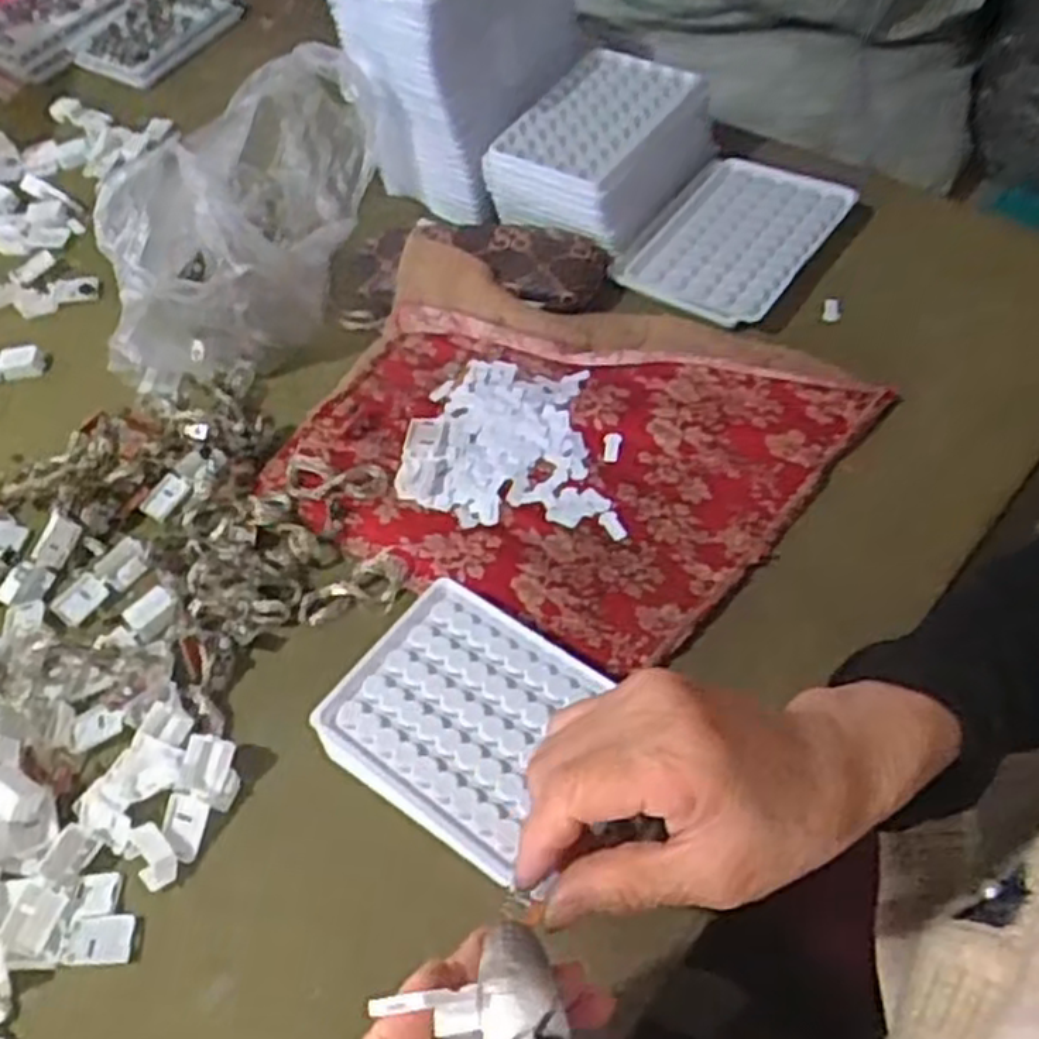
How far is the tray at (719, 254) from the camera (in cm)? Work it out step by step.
Opposite edges: (612, 274), (857, 195)
Physical size ≈ 16.3 cm
Size in pixels = √((857 - 612)² + (274 - 195)²) = 257 px
Focal length ≈ 1020 px
Depth = focal length · physical size / size in pixels = 1020 · 16.3 / 257 = 64.7 cm
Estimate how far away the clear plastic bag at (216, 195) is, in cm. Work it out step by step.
Opposite edges: (110, 338), (374, 146)
Physical size ≈ 20.5 cm
Size in pixels = √((374 - 110)² + (338 - 146)²) = 326 px
Depth = focal length · physical size / size in pixels = 1020 · 20.5 / 326 = 64.1 cm
